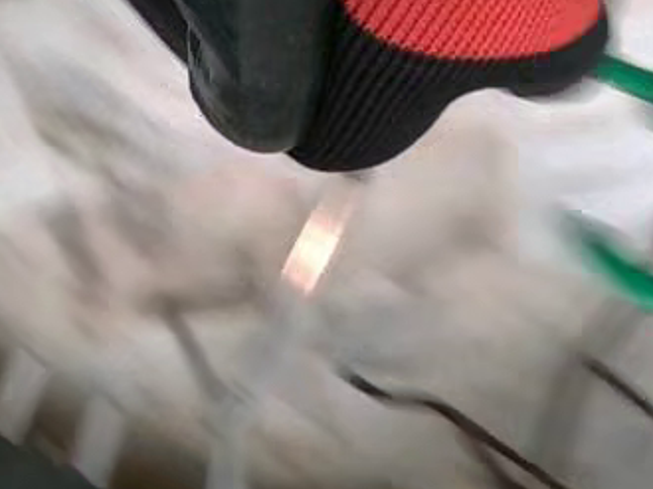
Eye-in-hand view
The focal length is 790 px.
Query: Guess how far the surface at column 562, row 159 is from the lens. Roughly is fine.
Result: 104cm
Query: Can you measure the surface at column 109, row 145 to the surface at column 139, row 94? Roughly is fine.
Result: 11cm
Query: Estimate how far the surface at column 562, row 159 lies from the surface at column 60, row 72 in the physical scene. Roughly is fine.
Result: 66cm
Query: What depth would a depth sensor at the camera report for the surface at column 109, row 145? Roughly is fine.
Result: 107cm
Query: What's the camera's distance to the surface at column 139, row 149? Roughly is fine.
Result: 107cm
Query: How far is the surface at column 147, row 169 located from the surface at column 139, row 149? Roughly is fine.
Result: 4cm
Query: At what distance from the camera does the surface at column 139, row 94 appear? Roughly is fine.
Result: 101cm
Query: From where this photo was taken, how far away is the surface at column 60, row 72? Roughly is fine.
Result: 99cm
